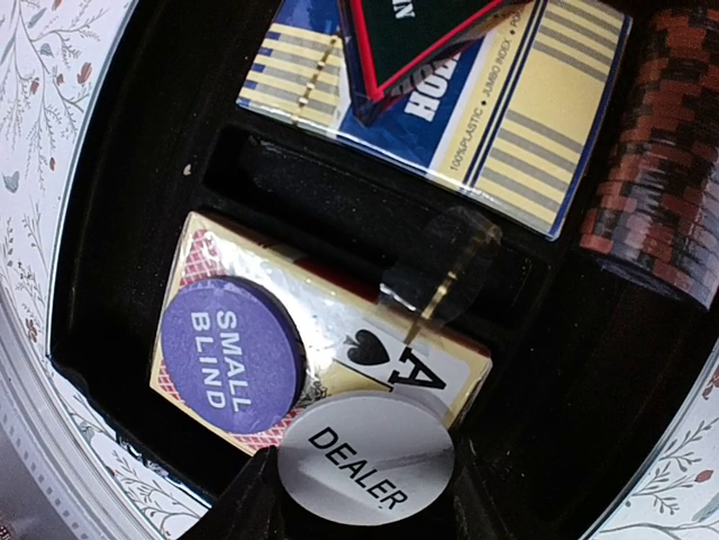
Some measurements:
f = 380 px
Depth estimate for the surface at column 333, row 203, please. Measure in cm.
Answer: About 11.2 cm.
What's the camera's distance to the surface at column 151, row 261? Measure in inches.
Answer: About 5.2 in.
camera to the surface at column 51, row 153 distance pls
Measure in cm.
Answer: About 14.9 cm.
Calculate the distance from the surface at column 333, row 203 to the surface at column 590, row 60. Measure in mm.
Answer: About 82 mm.
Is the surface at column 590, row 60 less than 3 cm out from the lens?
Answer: No.
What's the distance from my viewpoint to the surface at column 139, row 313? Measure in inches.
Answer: About 5.3 in.
